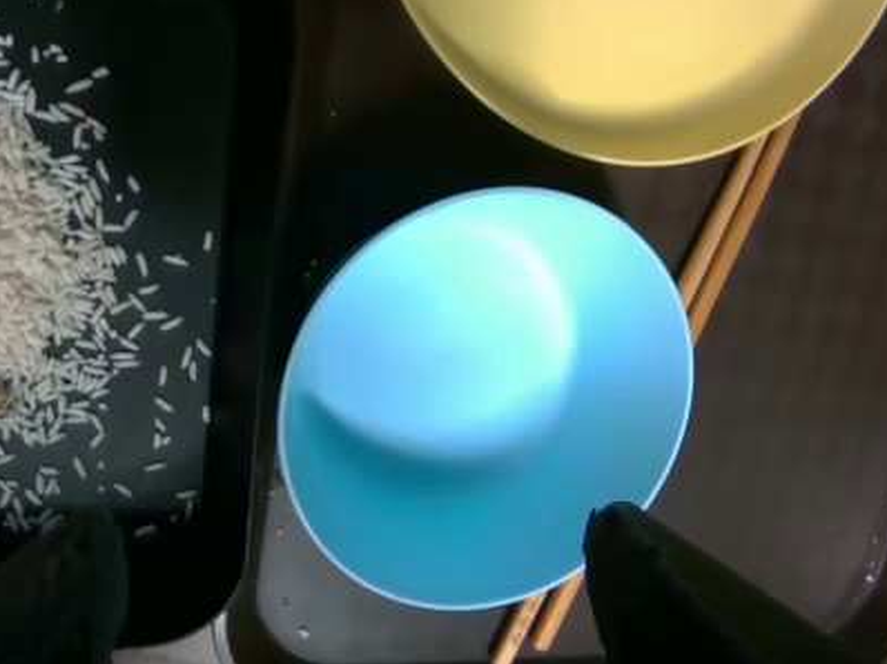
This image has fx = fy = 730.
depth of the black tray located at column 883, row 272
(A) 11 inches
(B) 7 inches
A
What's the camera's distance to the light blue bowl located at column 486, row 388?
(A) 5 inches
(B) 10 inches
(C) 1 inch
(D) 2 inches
B
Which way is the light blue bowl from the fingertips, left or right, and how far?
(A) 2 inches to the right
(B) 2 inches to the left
A
